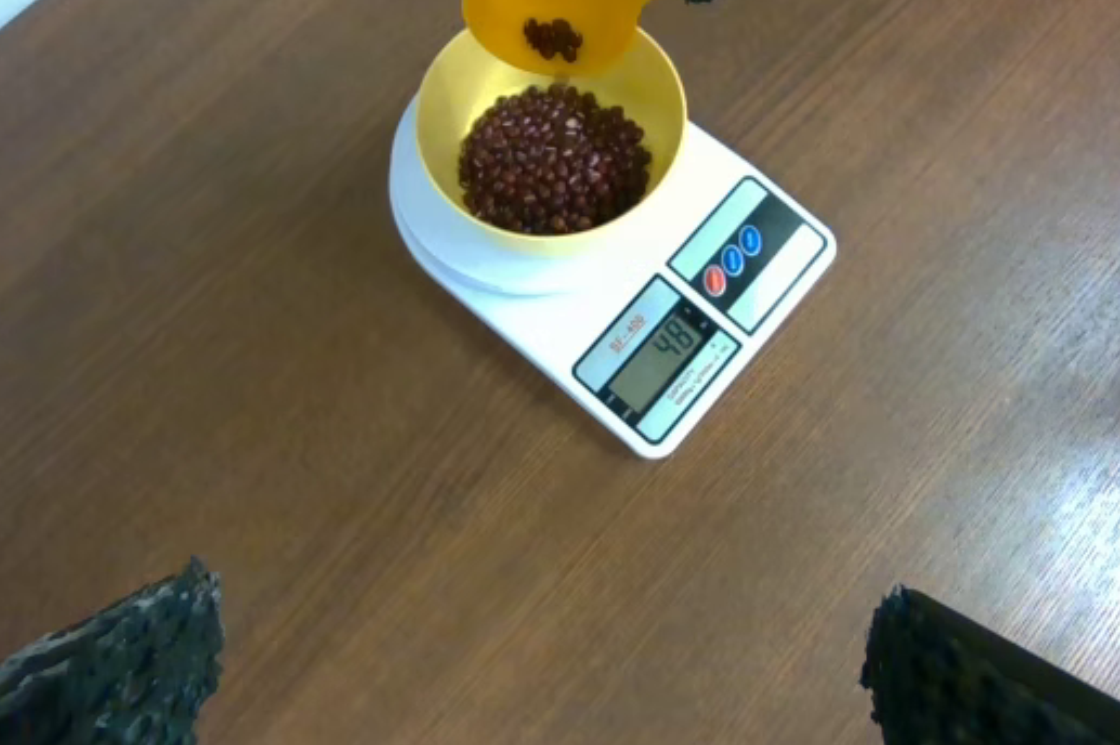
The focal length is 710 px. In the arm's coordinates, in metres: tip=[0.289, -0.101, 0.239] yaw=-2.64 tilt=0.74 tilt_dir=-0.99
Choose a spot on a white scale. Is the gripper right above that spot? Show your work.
White scale: at (637, 319)
Spot straight below the gripper: (591, 591)
Gap right in the image ≈ 0.024 m
Gap up in the image ≈ 0.128 m
Image right, in the arm's axes = (cos(yaw), sin(yaw)) = (cos(-2.64), sin(-2.64)) = (-0.877, -0.481)
Image up, in the arm's axes = (-sin(yaw), cos(yaw)) = (0.481, -0.877)
Move = gap right * image right + gap up * image up = 0.024 * (-0.877, -0.481) + 0.128 * (0.481, -0.877) = (0.041, -0.124) m
Target = tip + move = (0.289, -0.101) + (0.041, -0.124) = (0.330, -0.225) m
Distance to move = sqrt(0.041^2 + (-0.124)^2) = 0.131 m
Lined up (within 0.02 m)? 0.131 >= 0.02, so no
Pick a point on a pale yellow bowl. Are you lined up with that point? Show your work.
Pale yellow bowl: at (471, 79)
Spot straight below the gripper: (591, 591)
Gap right in the image ≈ -0.055 m
Gap up in the image ≈ 0.234 m
Image right, in the arm's axes = (cos(yaw), sin(yaw)) = (cos(-2.64), sin(-2.64)) = (-0.877, -0.481)
Image up, in the arm's axes = (-sin(yaw), cos(yaw)) = (0.481, -0.877)
Move = gap right * image right + gap up * image up = -0.055 * (-0.877, -0.481) + 0.234 * (0.481, -0.877) = (0.161, -0.179) m
Target = tip + move = (0.289, -0.101) + (0.161, -0.179) = (0.450, -0.280) m
Distance to move = sqrt(0.161^2 + (-0.179)^2) = 0.241 m
Lined up (within 0.02 m)? 0.241 >= 0.02, so no
